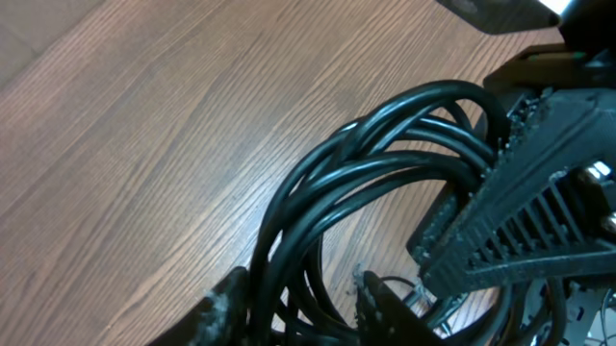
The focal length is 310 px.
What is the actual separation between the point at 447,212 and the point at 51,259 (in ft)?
1.543

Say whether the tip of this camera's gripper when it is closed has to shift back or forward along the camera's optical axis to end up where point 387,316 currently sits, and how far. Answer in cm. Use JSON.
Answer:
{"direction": "back", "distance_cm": 3.0}

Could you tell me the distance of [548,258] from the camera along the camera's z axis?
10.8 cm

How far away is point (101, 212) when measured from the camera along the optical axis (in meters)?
0.404

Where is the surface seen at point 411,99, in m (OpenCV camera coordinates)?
(0.034, -0.025, 0.104)

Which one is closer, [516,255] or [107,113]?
[516,255]

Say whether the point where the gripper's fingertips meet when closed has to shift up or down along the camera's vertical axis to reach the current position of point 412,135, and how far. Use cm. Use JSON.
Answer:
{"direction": "up", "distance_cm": 4.7}

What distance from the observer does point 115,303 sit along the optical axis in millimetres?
371

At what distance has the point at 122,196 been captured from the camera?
41.1 centimetres

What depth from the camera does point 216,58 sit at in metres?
0.475

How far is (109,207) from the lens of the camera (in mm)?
407

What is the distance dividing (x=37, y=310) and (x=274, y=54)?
0.453 meters

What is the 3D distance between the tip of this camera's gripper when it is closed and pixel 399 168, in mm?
48

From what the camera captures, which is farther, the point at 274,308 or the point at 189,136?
the point at 189,136

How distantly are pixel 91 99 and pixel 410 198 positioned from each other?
476 mm

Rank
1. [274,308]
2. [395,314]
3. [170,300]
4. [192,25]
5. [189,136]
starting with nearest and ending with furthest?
[395,314] → [274,308] → [170,300] → [189,136] → [192,25]

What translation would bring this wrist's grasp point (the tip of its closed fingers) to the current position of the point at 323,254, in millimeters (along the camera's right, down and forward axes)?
(19, 66, 291)

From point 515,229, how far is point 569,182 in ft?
0.074

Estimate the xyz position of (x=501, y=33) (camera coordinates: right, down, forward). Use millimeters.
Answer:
(72, -53, 116)

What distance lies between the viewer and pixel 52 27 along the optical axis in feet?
1.559

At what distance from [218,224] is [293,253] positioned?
12.73 inches

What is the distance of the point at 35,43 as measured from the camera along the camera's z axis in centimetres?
47.0

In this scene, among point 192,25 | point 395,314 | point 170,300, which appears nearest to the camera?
point 395,314

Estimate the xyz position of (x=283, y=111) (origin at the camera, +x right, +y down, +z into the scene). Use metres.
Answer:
(-0.036, -0.089, 0.446)

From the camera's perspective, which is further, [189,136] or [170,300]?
[189,136]

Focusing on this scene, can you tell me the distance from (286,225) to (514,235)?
8.2cm

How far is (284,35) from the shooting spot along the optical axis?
0.487 meters
